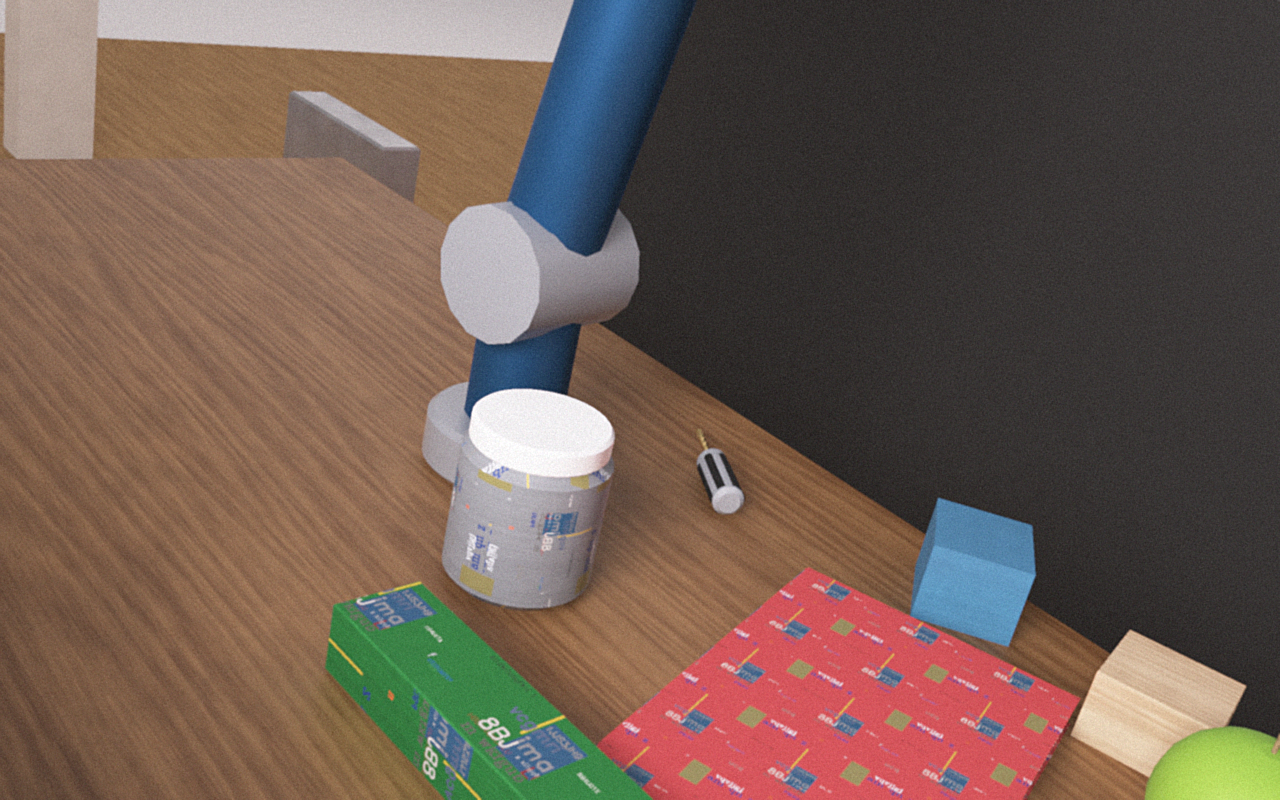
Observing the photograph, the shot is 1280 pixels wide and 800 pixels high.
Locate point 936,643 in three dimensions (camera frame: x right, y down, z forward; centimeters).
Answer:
(16.5, 13.5, 74.2)

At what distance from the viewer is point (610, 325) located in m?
1.613

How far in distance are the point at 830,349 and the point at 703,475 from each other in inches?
19.93

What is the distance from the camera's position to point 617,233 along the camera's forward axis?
0.811 m

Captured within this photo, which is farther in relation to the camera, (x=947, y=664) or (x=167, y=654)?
(x=947, y=664)

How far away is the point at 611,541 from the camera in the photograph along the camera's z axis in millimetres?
806

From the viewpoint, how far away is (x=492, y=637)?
2.271ft

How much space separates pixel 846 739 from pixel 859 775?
0.084 feet

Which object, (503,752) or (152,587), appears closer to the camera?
(503,752)

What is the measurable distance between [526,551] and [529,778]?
171 millimetres

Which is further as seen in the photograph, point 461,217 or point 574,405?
point 461,217

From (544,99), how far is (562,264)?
93 mm

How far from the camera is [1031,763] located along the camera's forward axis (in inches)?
25.91

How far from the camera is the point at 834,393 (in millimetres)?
1360

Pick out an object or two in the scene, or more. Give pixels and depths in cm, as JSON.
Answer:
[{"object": "screwdriver", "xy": [718, 479], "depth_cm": 86.5}]

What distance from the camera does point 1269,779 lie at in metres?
0.587

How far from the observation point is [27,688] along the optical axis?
1.925 ft

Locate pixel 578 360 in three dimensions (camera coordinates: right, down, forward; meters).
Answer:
(-0.048, -0.031, 1.050)
